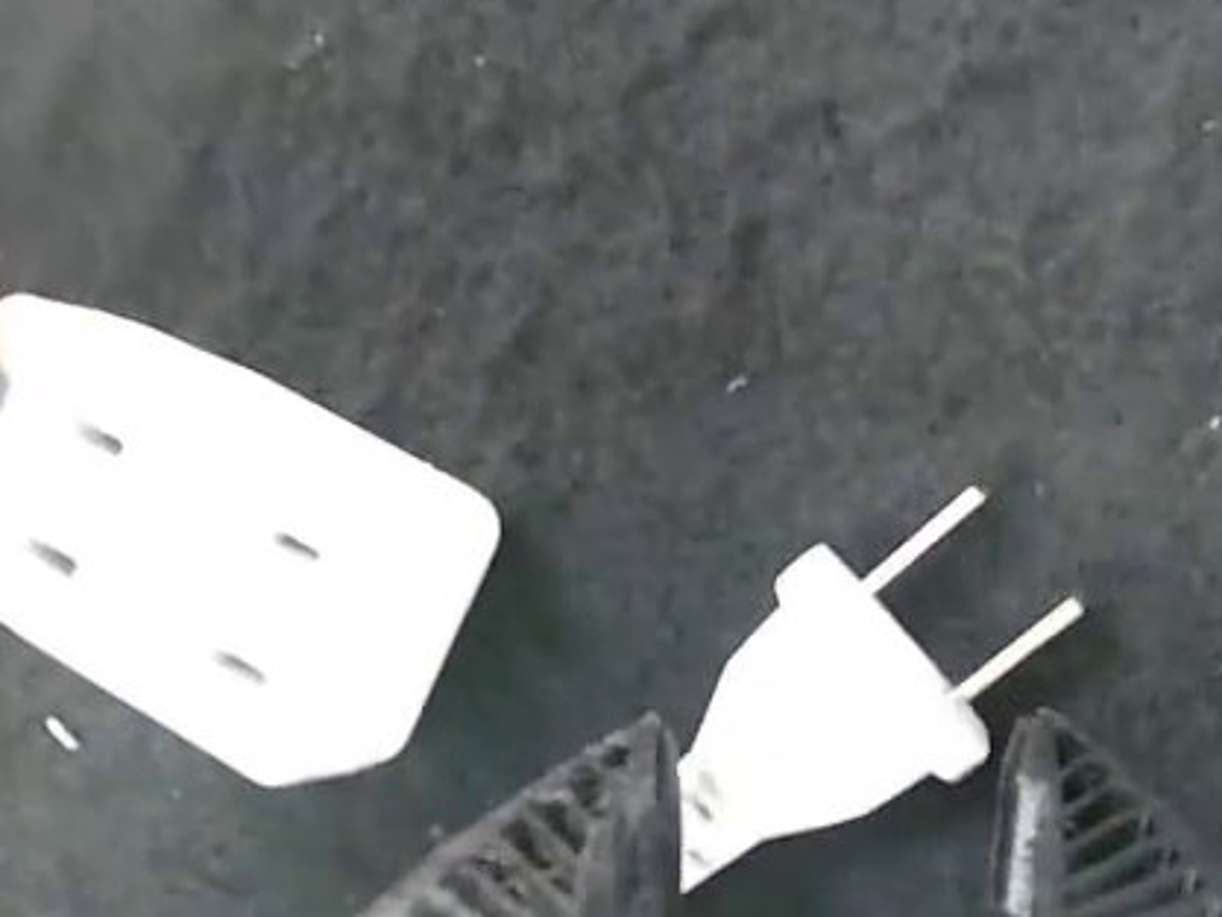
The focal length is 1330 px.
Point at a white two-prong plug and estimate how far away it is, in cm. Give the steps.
Pixel: (824, 707)
Edges: (802, 554), (900, 793)
Apparent span = sqrt((900 - 802)^2 + (793 - 554)^2) = 258 px
True span: about 2.3 cm
Depth = focal length * true span / apparent span = 1330 * 2.3 / 258 = 11.9 cm
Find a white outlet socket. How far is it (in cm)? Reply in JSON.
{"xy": [194, 540], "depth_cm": 11.8}
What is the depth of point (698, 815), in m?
0.121
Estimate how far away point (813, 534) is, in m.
0.124
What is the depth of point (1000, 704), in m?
0.123
